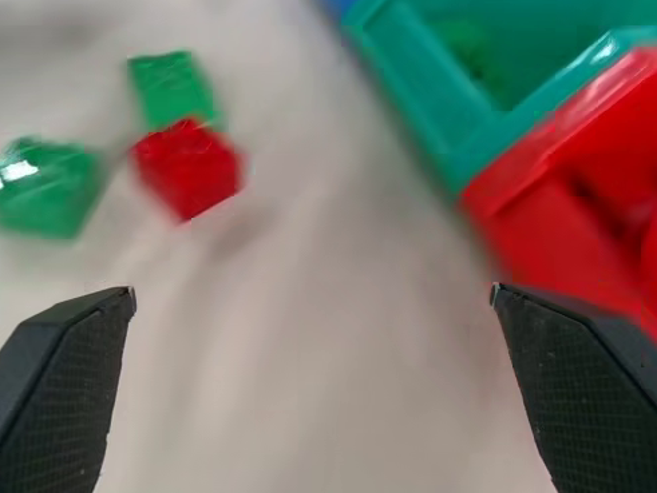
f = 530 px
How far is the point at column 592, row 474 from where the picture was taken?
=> Approximately 0.074m.
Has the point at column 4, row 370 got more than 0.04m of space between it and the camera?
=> yes
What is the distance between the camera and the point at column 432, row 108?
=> Roughly 0.212m.
